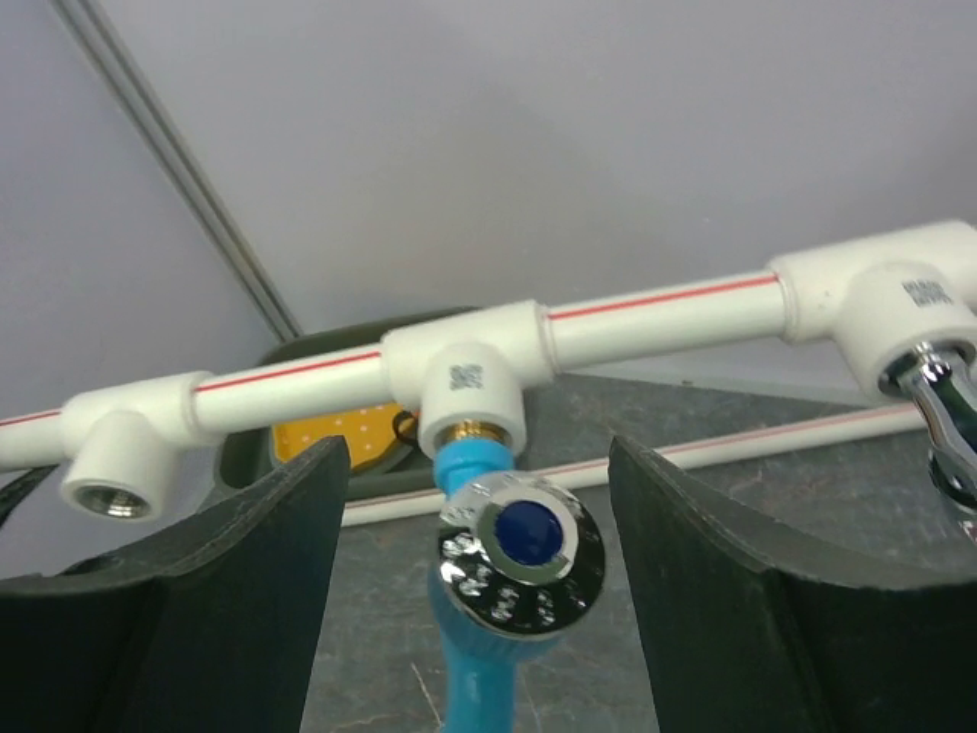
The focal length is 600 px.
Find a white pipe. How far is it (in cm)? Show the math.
Location: (730, 309)
Endpoints: (553, 339), (783, 300)
Apparent span = √((783 − 553)² + (339 − 300)²) = 233 px
Real span ≈ 8.1 cm
Distance = focal length × real span / apparent span = 600 × 8.1 / 233 = 20.9 cm
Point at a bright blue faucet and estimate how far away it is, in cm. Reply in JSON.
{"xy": [516, 573], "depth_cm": 12.3}
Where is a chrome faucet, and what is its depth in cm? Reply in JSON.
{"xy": [931, 374], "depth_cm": 18.4}
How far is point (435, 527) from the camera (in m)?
0.631
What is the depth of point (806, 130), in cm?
47.4
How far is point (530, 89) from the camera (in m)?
0.528
